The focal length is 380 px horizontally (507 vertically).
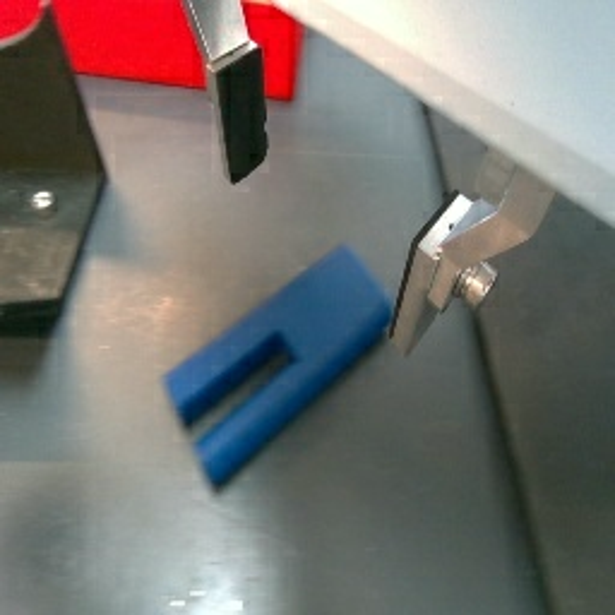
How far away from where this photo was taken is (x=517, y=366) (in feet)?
0.532

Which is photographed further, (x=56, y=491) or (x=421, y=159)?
(x=421, y=159)

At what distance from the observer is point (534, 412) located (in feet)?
0.496

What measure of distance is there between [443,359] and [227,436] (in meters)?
0.106

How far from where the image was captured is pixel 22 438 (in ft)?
0.503

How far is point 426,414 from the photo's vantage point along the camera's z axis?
6.58 inches

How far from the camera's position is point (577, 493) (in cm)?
13.2

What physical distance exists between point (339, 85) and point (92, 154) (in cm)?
17.9

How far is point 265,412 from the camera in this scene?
0.149m

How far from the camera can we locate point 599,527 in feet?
0.412

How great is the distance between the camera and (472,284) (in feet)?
0.339

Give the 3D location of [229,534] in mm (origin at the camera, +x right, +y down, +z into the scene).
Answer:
(-27, 65, 141)

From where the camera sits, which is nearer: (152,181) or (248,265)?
(248,265)

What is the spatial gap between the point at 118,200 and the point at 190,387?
0.116 metres

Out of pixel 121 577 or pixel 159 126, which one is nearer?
pixel 121 577

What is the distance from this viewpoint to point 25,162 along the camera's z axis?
0.212m

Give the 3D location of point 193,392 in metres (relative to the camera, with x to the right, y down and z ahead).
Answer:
(-0.043, 0.026, 0.150)

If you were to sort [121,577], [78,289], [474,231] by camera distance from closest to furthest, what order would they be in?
[474,231]
[121,577]
[78,289]

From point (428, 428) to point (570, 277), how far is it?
0.077 m

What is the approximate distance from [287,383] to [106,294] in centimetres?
10.2

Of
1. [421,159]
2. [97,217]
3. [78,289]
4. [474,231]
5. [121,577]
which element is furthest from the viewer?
[421,159]

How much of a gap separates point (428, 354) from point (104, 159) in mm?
211

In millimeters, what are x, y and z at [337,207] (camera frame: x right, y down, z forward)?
(22, -45, 225)
